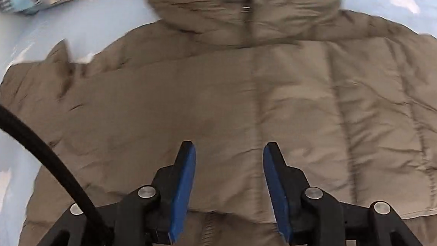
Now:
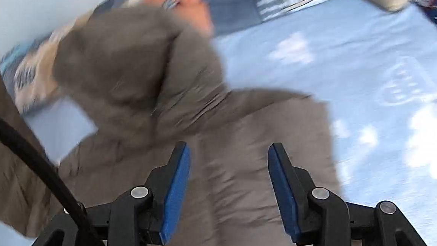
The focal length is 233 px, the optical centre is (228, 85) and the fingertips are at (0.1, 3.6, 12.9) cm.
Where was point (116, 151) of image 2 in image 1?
[185, 45]
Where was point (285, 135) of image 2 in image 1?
[427, 71]
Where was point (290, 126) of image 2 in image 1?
[430, 62]
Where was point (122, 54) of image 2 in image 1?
out of view
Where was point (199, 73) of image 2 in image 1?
out of view
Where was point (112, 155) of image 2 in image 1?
[179, 49]
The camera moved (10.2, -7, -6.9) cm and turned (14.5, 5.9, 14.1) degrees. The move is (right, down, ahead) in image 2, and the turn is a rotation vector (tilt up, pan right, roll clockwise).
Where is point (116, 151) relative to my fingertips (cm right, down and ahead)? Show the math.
Same point in image 1: (185, 45)
Lens distortion: too large to triangulate
Depth ≈ 31.0 cm
Right of the camera ≈ -16.7 cm
Down from the camera ≈ 9.8 cm
From the fingertips = (right, down, depth) - fingertips = (-16.7, 9.8, 31.0) - (0.1, 3.6, 12.9) = (-16.8, 6.2, 18.1) cm
Is that point where the fingertips would close? no
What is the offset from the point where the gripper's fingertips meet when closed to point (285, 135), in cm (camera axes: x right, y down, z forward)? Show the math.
Same point in image 1: (427, 71)
Lens distortion: too large to triangulate
Depth ≈ 24.4 cm
Right of the camera ≈ 6.2 cm
Down from the camera ≈ 5.4 cm
From the fingertips = (right, down, depth) - fingertips = (6.2, 5.4, 24.4) - (0.1, 3.6, 12.9) = (6.1, 1.8, 11.5) cm
Is that point where the fingertips would close? no
